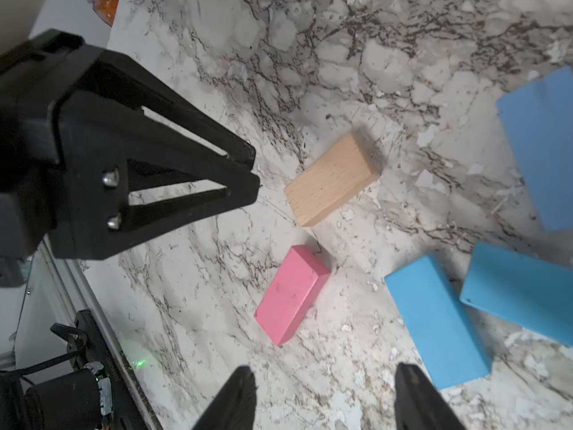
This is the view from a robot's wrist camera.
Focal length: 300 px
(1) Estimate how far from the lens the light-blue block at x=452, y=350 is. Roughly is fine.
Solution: About 149 millimeters.
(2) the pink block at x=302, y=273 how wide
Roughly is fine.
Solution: About 31 millimeters.
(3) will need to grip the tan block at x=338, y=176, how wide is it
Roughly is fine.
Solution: About 32 millimeters.
